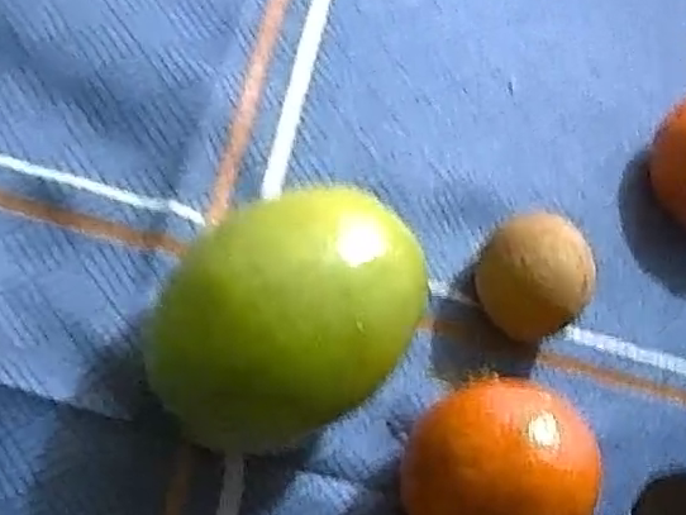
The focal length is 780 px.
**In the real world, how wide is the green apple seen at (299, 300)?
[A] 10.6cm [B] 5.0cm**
B

